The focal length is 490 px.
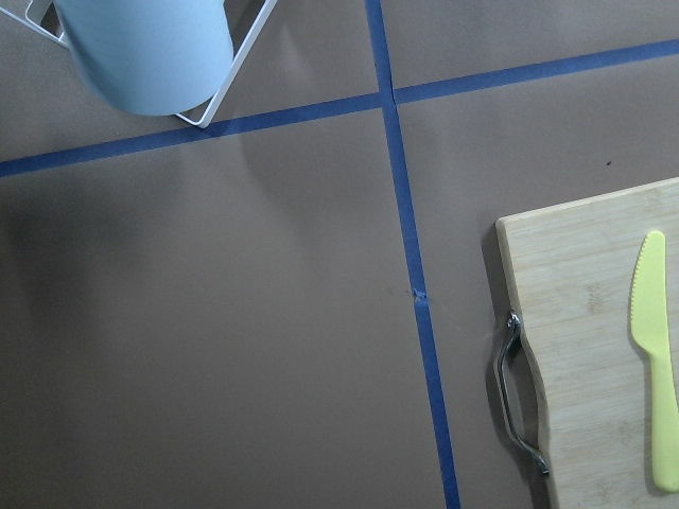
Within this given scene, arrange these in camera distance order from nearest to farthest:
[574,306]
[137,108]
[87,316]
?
[137,108], [574,306], [87,316]

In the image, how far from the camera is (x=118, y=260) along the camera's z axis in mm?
333

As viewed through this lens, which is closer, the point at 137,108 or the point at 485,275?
the point at 137,108

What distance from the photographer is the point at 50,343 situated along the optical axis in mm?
338

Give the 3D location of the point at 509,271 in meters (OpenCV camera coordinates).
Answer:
(0.109, 0.009, 0.317)

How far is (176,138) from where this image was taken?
1.070ft

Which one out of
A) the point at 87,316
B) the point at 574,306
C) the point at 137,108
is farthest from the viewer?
the point at 87,316

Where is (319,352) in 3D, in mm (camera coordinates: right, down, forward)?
(-14, 65, 336)

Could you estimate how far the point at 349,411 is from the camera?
33.9 centimetres

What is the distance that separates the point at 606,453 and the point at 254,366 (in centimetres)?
24.0

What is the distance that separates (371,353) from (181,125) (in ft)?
0.649

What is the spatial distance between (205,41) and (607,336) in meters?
0.290

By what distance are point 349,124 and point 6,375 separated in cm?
29.1

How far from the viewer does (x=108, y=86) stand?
0.216 meters

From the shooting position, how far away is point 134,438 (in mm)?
342

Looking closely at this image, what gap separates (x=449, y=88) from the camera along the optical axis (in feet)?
1.053

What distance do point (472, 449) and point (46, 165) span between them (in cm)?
34.7

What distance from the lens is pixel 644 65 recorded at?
1.039 ft

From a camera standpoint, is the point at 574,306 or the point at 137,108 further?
the point at 574,306

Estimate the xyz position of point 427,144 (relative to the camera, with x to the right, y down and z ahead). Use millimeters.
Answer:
(57, -74, 324)

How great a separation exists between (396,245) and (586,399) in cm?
15.8

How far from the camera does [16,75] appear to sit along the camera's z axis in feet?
1.064
